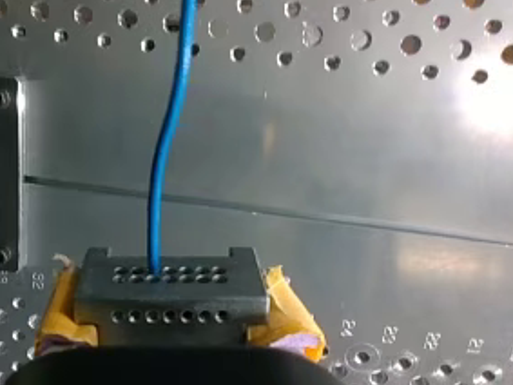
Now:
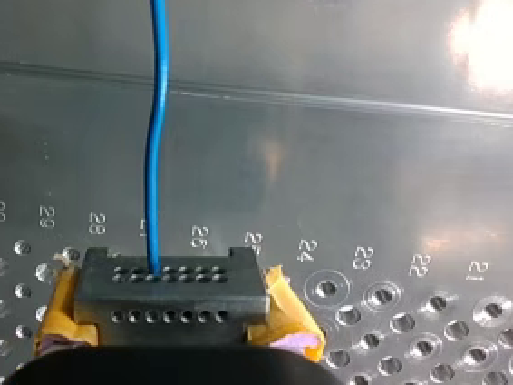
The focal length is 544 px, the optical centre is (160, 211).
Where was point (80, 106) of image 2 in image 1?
[181, 219]
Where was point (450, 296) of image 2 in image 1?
[455, 364]
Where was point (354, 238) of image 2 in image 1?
[382, 320]
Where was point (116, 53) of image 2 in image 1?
[211, 185]
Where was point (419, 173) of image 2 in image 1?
[430, 274]
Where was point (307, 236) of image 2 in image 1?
[347, 317]
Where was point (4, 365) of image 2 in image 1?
out of view
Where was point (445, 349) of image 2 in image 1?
out of view
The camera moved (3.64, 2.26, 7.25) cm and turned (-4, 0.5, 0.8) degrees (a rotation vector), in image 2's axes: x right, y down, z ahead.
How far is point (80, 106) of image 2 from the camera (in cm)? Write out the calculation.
Same point in image 1: (181, 219)
Lens distortion: small
With the camera's turn undone = (181, 219) rotated by (4, -0.5, -0.8) degrees = (176, 181)
Disparity in x = 176 - 80 = 96 px
Pixels from centre = 176 - 160 = 16 px
Depth = (focal length × move right - pixels from centre × move ahead) / disparity = (544 × 3.64 - 16 × 7.25) / 96 = (1980.16 - 116) / 96 = 1864.16 / 96 = 19.4 cm
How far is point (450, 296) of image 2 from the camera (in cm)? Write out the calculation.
Same point in image 1: (455, 364)
Lens distortion: small
With the camera's turn undone = (455, 364) rotated by (4, -0.5, -0.8) degrees = (446, 319)
Disparity in y = 319 - 296 = 23 px
Pixels from centre = 319 - 211 = 108 px
Depth = (focal length × move down - pixels from centre × move ahead) / disparity = (544 × 2.26 - 108 × 7.25) / 23 = (1229.44 - 783) / 23 = 446.44 / 23 = 19.4 cm
